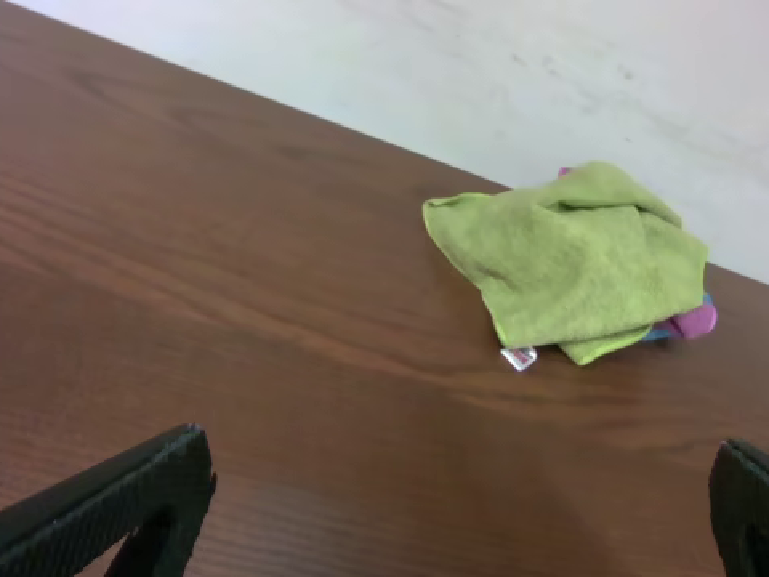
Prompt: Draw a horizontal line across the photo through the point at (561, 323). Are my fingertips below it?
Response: Yes.

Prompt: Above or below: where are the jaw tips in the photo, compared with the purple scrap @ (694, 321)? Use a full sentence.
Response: In the photo, the jaw tips are below the purple scrap @ (694, 321).

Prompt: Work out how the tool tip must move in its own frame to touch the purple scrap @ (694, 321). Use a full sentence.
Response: The gripper should go 216 mm to the right, 157 mm down and 353 mm forward.

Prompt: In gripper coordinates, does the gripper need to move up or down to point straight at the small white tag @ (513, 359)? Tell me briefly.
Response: Shift down.

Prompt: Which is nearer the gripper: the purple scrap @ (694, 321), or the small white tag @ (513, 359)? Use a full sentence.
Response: Checking the purple scrap @ (694, 321) against the small white tag @ (513, 359), the one nearer my gripper is the small white tag.

